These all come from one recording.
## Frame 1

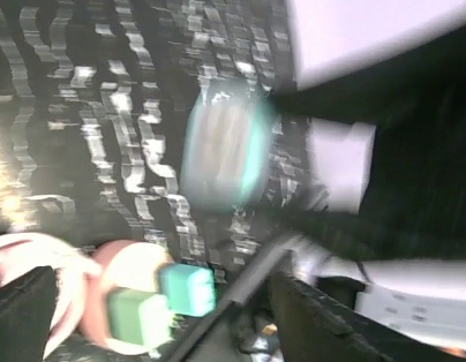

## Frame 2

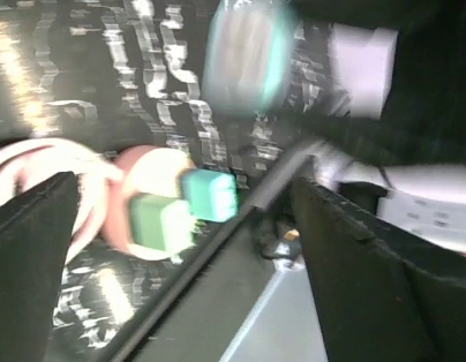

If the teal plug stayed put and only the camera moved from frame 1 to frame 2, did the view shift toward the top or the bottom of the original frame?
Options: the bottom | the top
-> the bottom
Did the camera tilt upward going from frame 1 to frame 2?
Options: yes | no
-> no
